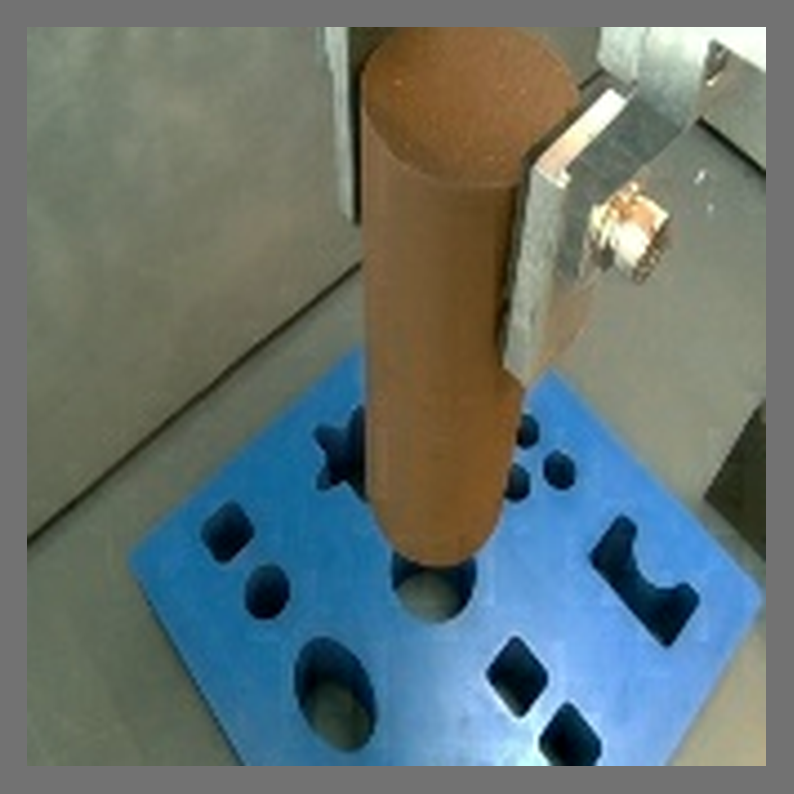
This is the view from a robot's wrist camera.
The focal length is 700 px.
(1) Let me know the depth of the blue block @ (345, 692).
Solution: Around 0.366m.
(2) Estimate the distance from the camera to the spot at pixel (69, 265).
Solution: Around 0.400m.
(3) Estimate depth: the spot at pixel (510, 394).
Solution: Around 0.156m.
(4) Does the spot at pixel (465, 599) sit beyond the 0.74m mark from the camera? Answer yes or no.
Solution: No.
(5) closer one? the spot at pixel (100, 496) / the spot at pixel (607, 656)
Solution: The spot at pixel (607, 656).
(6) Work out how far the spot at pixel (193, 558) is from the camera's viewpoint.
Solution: Around 0.348m.
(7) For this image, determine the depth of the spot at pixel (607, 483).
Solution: Around 0.375m.
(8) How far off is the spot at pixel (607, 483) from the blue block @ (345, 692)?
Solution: Around 0.163m.
